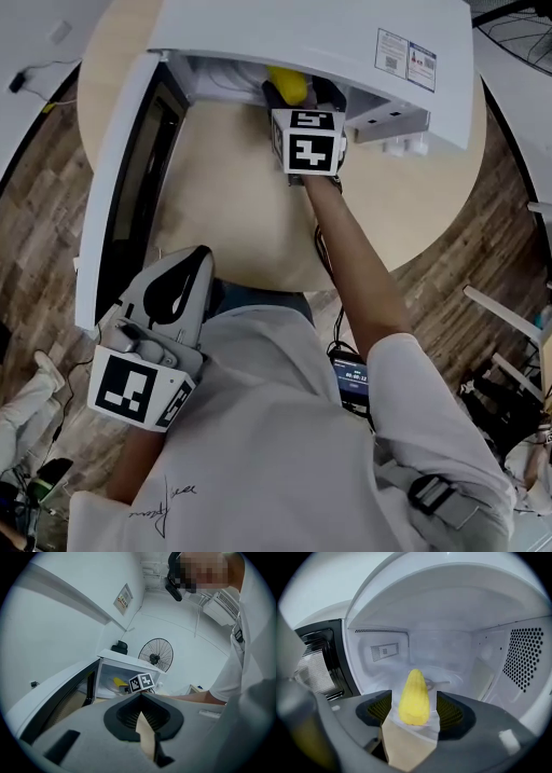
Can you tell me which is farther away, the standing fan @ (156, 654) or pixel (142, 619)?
Seen from the camera, of the standing fan @ (156, 654) and pixel (142, 619) the further one is pixel (142, 619).
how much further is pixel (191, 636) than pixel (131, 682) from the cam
Along the optical axis, pixel (191, 636) lies beyond pixel (131, 682) by 1.13 metres.
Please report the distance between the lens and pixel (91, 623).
Pixel (91, 623) sits 0.81 metres from the camera.
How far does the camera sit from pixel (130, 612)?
Along the camera's viewing axis, pixel (130, 612) is 1.40 metres out.
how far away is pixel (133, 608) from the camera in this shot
The camera is separated from pixel (133, 608) by 1.43 metres.
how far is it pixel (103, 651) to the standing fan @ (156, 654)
The vector from pixel (103, 651) to the standing fan @ (156, 654) has a length of 0.95 metres.
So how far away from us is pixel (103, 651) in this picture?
Seen from the camera, pixel (103, 651) lies at a depth of 0.37 metres.
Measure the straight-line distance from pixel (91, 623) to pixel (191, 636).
Pixel (91, 623) and pixel (191, 636) are 2.25 metres apart.
